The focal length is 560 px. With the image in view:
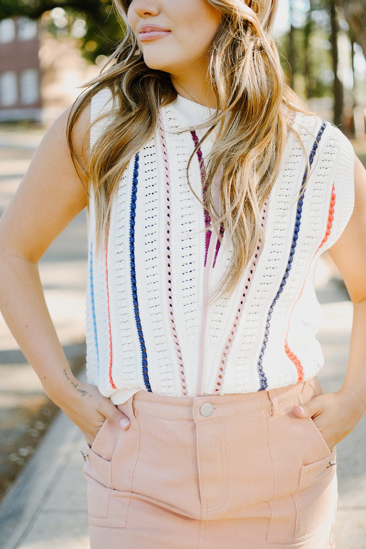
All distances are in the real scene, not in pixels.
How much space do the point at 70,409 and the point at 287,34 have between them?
3186 centimetres

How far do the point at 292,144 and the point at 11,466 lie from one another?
91.4 inches

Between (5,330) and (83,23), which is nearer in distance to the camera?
(5,330)

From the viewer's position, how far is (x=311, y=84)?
31.8m

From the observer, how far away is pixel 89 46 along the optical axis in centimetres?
1761

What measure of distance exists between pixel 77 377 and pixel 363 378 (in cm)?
270

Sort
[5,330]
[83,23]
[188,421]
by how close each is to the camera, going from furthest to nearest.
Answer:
[83,23], [5,330], [188,421]

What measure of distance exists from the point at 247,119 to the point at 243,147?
0.09 meters

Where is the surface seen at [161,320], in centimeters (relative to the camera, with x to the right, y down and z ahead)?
(-5, 11, 136)

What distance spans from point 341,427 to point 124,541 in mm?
663

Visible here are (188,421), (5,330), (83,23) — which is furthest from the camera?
(83,23)

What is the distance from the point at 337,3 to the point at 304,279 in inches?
156

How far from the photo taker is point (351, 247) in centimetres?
156

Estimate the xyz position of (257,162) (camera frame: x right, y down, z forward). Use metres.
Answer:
(0.19, -0.28, 1.41)

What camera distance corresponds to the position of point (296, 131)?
1.43 metres

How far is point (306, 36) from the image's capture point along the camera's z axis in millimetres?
27281

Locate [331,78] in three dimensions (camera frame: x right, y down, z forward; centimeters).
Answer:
(1107, -1465, 4203)

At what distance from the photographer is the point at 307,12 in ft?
82.7

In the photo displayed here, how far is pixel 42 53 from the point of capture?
3209cm

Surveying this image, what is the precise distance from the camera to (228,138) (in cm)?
140

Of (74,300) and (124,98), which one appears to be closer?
(124,98)

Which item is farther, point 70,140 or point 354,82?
point 354,82

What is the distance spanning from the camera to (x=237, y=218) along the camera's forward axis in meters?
1.33
